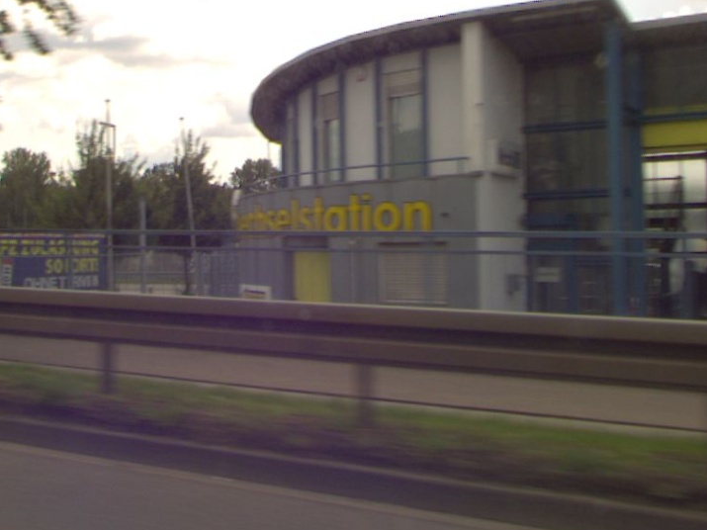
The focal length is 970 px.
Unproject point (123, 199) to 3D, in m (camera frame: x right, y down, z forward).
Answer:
(-8.14, -2.20, 33.42)

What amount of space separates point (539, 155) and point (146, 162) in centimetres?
1687

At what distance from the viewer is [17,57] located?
9.35m

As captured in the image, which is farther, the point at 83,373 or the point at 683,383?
the point at 83,373

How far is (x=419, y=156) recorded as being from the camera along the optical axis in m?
20.5

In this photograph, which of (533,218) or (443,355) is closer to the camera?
(443,355)

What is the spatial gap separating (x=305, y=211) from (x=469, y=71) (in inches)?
179

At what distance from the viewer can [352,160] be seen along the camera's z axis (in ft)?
70.8

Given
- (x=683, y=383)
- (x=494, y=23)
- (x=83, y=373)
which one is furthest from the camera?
(x=494, y=23)

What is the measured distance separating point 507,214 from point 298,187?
230 inches

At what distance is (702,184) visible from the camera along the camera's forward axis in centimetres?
2932

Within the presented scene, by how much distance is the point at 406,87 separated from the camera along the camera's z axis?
2053 centimetres

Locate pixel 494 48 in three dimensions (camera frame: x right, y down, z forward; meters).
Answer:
(2.74, -4.10, 19.40)

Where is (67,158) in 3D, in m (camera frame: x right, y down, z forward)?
(-10.51, -3.72, 34.53)

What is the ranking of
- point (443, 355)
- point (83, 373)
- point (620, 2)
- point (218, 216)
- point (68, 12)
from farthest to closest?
point (218, 216), point (620, 2), point (68, 12), point (83, 373), point (443, 355)

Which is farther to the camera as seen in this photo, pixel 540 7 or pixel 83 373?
pixel 540 7

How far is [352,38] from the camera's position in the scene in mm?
20088

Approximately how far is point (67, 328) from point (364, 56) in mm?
15380

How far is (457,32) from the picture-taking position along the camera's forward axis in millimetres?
19248

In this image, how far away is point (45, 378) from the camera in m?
7.62

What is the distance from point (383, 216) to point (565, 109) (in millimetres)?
4908

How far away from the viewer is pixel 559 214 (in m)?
20.5

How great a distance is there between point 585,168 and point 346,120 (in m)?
5.20
